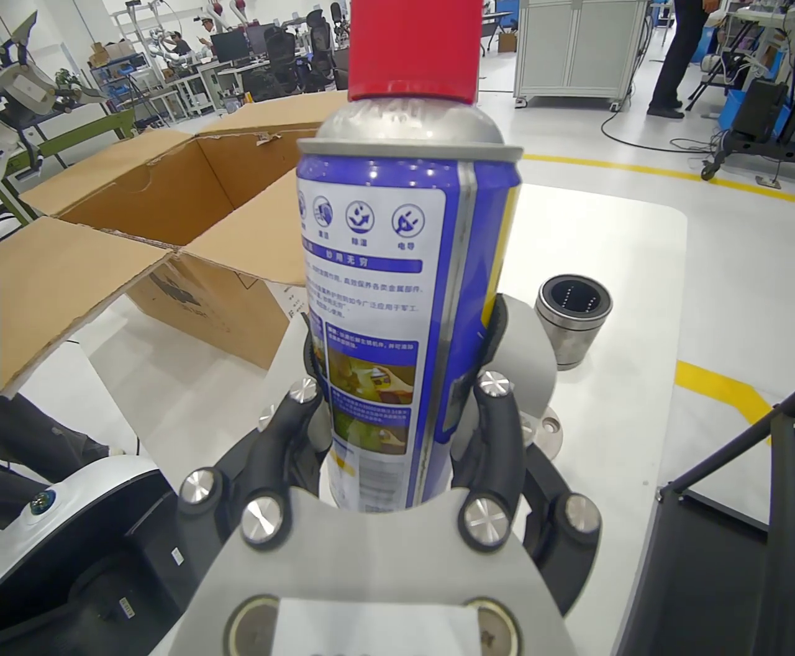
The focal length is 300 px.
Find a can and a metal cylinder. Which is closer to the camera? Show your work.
Can: pixel (410, 187), depth ≈ 6.3 cm
Metal cylinder: pixel (578, 297), depth ≈ 23.7 cm
Comparison: 6.3 < 23.7
Answer: can
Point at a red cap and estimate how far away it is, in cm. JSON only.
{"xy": [407, 46], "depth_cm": 6.5}
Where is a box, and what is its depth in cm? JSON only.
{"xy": [183, 224], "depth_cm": 45.7}
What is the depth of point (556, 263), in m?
0.35
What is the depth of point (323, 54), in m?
3.53
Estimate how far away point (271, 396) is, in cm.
9.3
